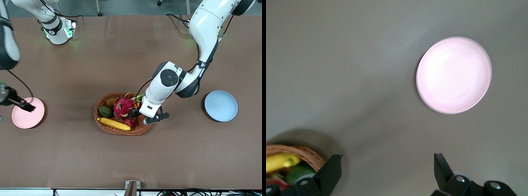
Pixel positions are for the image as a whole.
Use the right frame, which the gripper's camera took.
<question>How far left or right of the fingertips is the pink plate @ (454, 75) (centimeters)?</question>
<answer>It's 16.6 cm right.</answer>
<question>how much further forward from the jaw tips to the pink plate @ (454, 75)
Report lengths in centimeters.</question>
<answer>Still 27.8 cm.</answer>
